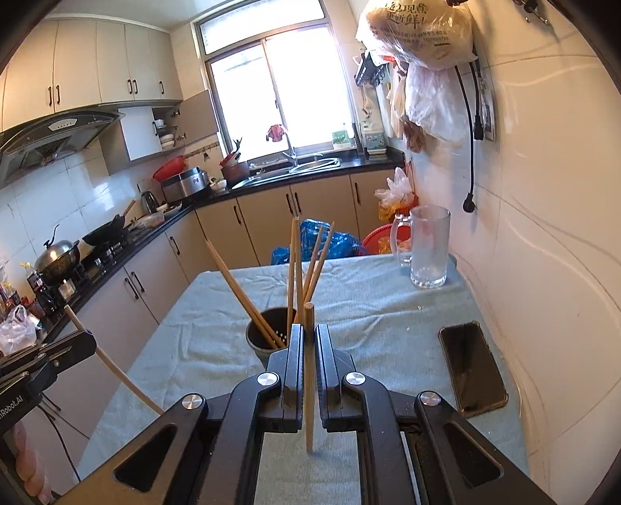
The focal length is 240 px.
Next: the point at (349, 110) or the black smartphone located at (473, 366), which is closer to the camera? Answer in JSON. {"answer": "black smartphone located at (473, 366)"}
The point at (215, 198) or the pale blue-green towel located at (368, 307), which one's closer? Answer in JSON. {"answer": "pale blue-green towel located at (368, 307)"}
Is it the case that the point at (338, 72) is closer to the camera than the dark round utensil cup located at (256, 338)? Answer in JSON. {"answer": false}
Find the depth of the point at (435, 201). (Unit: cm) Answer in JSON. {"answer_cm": 88.3}
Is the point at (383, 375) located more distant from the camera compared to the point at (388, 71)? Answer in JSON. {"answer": false}
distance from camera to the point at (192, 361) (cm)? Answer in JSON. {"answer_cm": 38.7}
